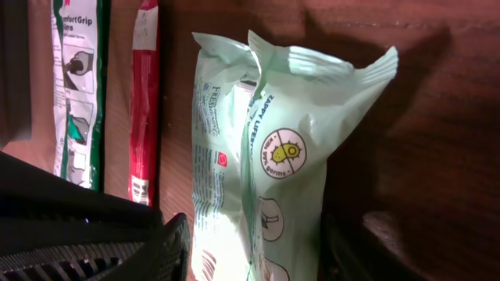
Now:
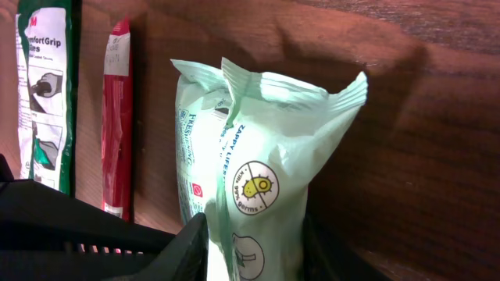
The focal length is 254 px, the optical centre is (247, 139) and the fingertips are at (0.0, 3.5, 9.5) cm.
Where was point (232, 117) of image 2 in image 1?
[260, 88]
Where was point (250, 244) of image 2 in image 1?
[273, 207]
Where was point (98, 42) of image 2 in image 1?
[126, 19]
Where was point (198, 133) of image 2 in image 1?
[222, 105]
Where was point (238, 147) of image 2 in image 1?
[267, 115]
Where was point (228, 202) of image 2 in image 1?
[255, 168]
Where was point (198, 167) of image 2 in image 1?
[223, 137]
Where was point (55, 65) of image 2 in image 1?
[86, 44]
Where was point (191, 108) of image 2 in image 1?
[213, 80]
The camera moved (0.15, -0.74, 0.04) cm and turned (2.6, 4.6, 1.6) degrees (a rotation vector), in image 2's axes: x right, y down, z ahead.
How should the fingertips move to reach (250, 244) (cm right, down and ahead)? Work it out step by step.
Same point in image 1: (273, 207)
Lens distortion: small
Without the rotation = (273, 207) rotated by (-2.6, -4.6, -1.6) degrees = (255, 219)
Disparity in y = 219 - 244 = -25 px
Pixels from centre = 219 - 139 = 80 px
Depth = (focal length · move down - pixels from centre · move ahead) / disparity = (254 · (-0.74) - 80 · 0.04) / (-25) = (-187.96 - 3.2) / (-25) = -191.16 / (-25) = 7.6 cm
Right of the camera = (x - centre x) · depth / focal length = (250 - 247) · 7.6 / 254 = 0.1 cm
Down from the camera = (y - centre y) · depth / focal length = (244 - 139) · 7.6 / 254 = 3.1 cm
From the fingertips = (right, down, depth) - fingertips = (0.1, 3.1, 7.6) - (0.0, 3.5, 9.5) = (0.1, -0.4, -1.9) cm
Between the fingers? maybe
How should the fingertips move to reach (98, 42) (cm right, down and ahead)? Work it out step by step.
Same point in image 1: (126, 19)
Lens distortion: small
Without the rotation = (126, 19) rotated by (-2.6, -4.6, -1.6) degrees = (99, 32)
Disparity in y = 32 - 42 = -10 px
Pixels from centre = 32 - 139 = -107 px
Depth = (focal length · move down - pixels from centre · move ahead) / disparity = (254 · (-0.74) - (-107) · 0.04) / (-10) = (-187.96 - (-4.28)) / (-10) = -183.68 / (-10) = 18.4 cm
Right of the camera ≈ -11.0 cm
Down from the camera ≈ -7.1 cm
From the fingertips = (right, down, depth) - fingertips = (-11.0, -7.1, 18.4) - (0.0, 3.5, 9.5) = (-11.0, -10.6, 8.9) cm
Between the fingers? no
